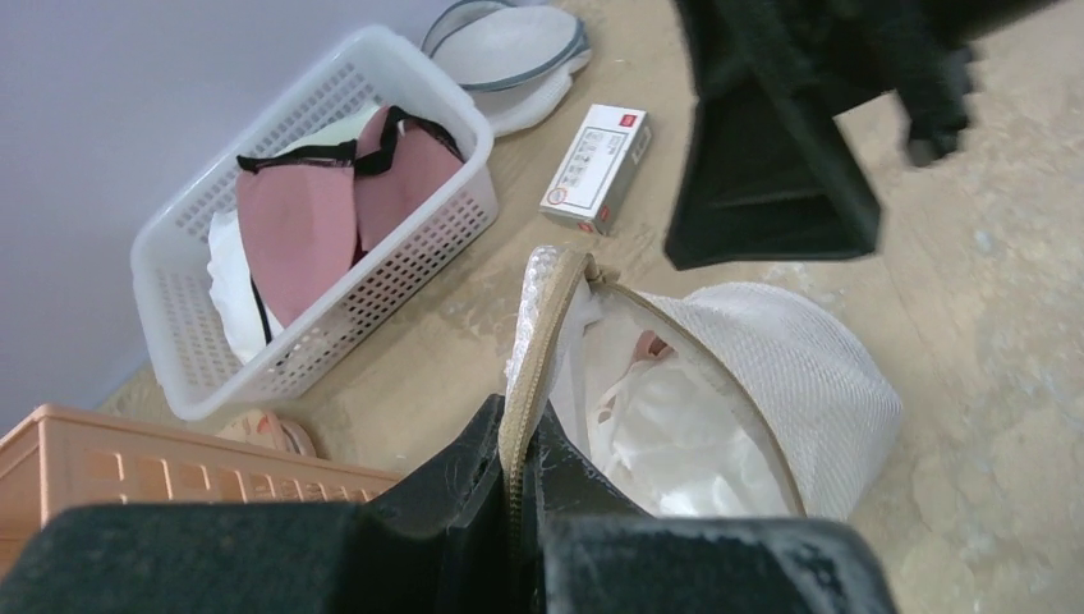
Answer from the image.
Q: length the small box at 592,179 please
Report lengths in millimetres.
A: 115 millimetres
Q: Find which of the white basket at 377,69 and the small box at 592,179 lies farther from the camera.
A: The white basket
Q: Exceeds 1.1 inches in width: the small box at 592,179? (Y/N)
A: Y
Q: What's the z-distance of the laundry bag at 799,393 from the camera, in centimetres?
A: 30.4 centimetres
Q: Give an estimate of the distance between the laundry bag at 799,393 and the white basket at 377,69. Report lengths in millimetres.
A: 504 millimetres
